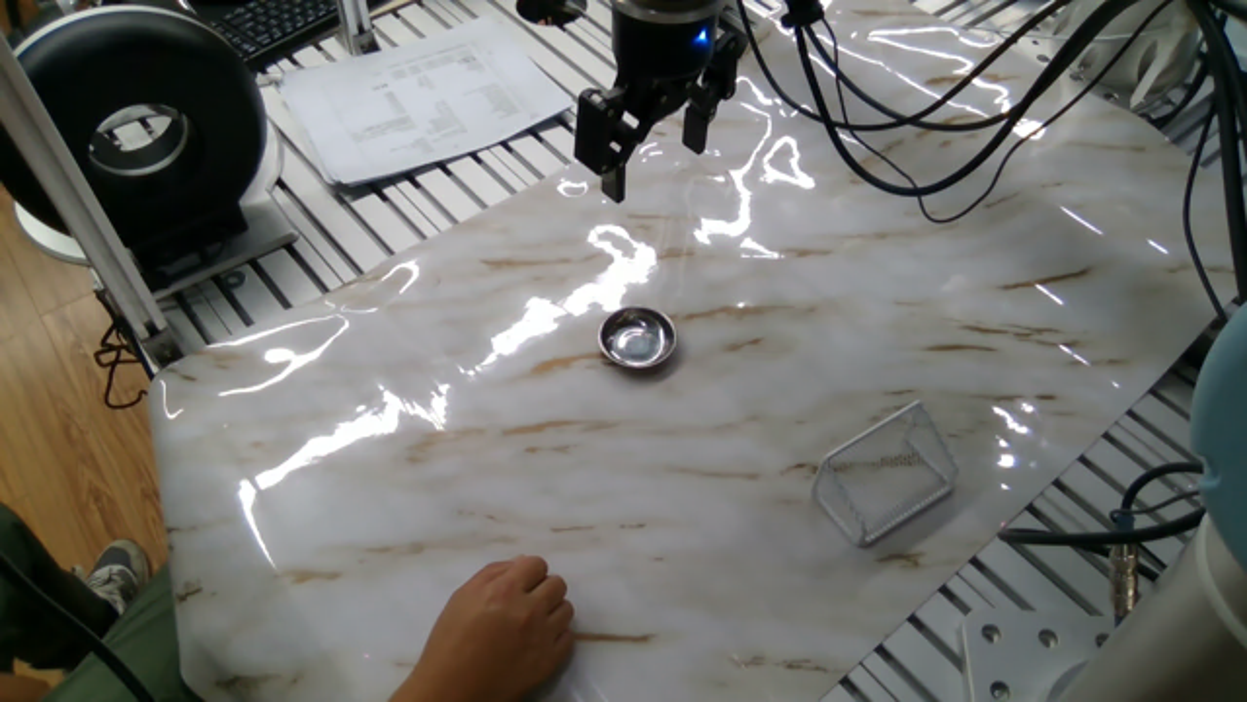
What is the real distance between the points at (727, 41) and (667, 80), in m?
0.064
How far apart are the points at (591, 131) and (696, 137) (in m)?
0.130
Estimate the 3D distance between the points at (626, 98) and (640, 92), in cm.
1.1
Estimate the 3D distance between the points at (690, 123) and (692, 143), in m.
0.018
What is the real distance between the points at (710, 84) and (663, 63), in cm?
11.7
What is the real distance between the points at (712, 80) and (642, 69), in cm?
11.9
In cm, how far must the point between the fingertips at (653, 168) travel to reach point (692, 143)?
4.4
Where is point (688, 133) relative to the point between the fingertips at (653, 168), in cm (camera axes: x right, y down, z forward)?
3.0, -3.2, 1.1
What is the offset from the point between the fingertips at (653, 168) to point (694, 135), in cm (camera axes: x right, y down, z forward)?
3.4, -2.9, 0.7
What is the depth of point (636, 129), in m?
0.670
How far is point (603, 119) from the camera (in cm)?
64.3
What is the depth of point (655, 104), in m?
0.661
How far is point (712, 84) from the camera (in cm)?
73.2
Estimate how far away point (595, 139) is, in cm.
65.6
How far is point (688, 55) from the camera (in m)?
0.625
